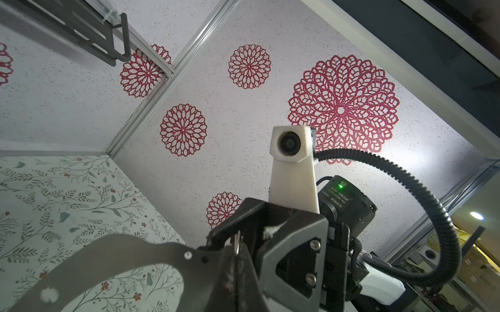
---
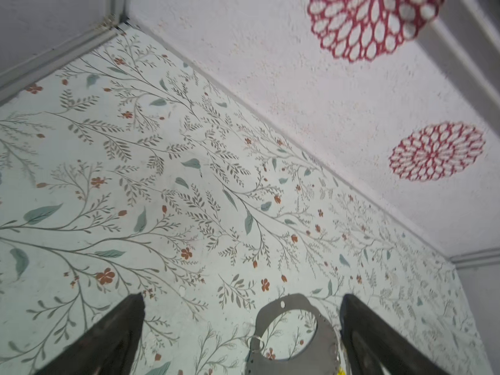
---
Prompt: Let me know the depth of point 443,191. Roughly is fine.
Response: around 595 mm

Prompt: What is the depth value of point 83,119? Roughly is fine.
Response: around 273 mm

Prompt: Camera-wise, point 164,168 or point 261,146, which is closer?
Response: point 164,168

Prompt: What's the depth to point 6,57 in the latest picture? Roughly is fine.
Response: around 276 mm

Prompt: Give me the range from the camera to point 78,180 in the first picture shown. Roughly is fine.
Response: around 522 mm

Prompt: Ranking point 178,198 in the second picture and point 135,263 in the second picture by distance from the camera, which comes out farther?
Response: point 178,198 in the second picture

